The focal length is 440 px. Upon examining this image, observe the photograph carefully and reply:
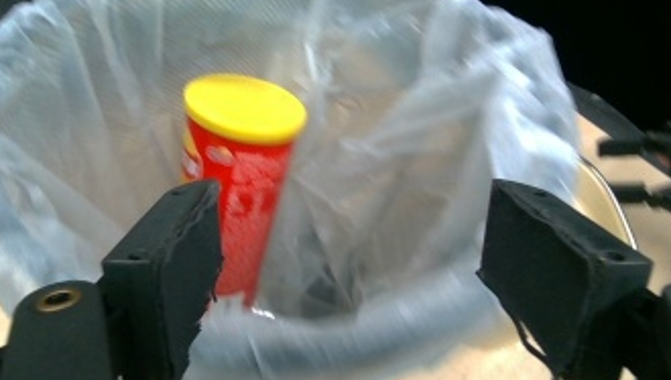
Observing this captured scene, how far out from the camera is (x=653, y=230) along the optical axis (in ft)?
1.711

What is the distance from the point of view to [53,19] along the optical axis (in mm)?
193

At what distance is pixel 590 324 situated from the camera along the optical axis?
73 mm

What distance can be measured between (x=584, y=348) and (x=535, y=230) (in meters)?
0.022

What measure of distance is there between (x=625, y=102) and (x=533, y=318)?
87.0 centimetres

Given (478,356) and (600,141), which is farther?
(600,141)

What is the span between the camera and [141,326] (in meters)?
0.069

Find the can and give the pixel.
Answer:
(242,179)

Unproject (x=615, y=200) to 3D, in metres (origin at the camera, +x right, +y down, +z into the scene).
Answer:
(0.269, 0.010, 0.434)

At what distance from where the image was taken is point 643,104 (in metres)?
0.776

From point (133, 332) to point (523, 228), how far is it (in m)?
0.074

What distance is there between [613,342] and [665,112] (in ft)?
2.837

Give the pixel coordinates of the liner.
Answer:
[454, 98]

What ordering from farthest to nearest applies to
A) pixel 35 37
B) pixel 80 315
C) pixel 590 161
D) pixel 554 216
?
1. pixel 590 161
2. pixel 35 37
3. pixel 554 216
4. pixel 80 315

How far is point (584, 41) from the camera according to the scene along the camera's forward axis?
31.42 inches

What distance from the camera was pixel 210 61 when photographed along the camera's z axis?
0.843 feet

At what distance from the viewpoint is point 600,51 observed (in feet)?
2.579

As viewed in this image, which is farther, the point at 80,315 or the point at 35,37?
the point at 35,37

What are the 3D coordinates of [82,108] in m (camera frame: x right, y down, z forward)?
(-0.126, -0.041, 0.214)
